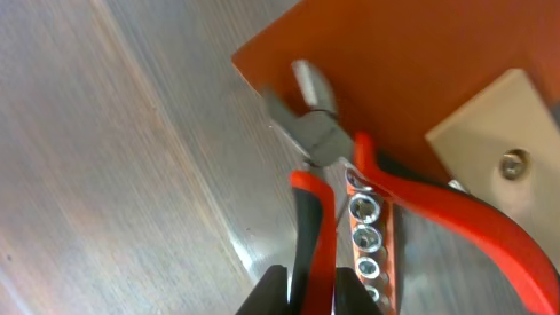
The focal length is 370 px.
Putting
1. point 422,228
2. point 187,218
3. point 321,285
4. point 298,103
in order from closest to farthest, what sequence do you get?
point 321,285 < point 298,103 < point 422,228 < point 187,218

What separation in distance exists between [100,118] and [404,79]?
15.3 centimetres

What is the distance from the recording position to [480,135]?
108 mm

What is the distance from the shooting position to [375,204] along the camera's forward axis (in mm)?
130

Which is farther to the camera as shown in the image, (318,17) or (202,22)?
(202,22)

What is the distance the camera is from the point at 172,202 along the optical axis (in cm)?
19.6

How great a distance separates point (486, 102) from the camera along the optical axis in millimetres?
106

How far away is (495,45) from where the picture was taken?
0.346 feet

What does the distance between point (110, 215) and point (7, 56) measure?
9.7 cm

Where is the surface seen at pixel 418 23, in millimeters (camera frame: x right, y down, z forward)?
(41, -39, 105)

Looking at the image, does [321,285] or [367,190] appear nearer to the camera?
[321,285]

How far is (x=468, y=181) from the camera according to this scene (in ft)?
0.364

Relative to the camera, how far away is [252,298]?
0.075 meters

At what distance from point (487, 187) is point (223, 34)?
11.6 cm

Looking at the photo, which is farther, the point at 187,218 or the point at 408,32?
the point at 187,218

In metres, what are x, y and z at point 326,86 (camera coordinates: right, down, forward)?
(0.014, -0.020, 0.105)

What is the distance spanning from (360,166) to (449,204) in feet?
0.091

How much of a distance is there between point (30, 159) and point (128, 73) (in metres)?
0.092

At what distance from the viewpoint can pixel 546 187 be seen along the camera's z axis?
111 mm

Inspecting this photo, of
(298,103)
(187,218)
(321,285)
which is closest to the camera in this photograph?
(321,285)

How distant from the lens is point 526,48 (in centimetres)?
10.6

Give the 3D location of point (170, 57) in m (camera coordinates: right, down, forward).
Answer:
(-0.049, -0.044, 0.168)

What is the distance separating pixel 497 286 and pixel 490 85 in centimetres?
9.6
